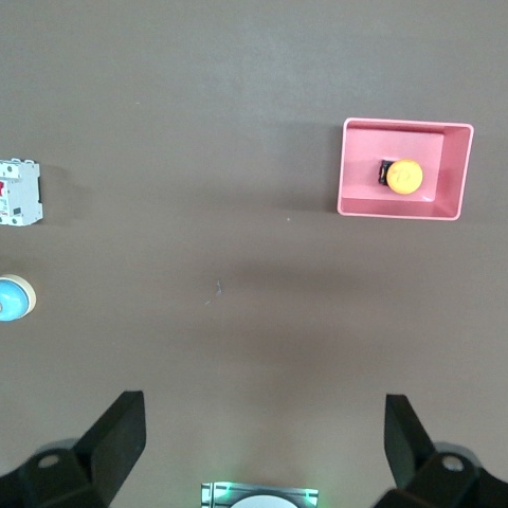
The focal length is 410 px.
**Question:** Tell me whether the jaws would still fall short of the yellow cap near (404, 174) once pushed 0.1 metres along their axis. Answer yes or no.
**Answer:** Yes

**Question:** To point the jaws dead-on at the yellow cap near (404, 174), how much should they move horizontally and vertically in the gripper's frame?
**Answer:** Jog 0.134 metres to the right and 0.115 metres up.

